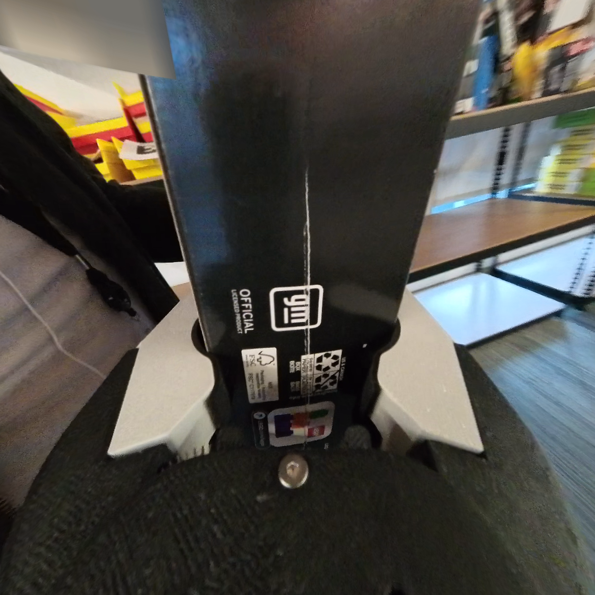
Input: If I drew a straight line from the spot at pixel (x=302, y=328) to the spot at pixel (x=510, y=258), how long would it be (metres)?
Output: 2.690 m
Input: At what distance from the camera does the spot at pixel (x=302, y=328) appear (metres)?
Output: 0.079 m
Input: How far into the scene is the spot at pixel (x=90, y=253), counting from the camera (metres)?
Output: 0.235 m
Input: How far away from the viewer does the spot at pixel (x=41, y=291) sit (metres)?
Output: 0.173 m
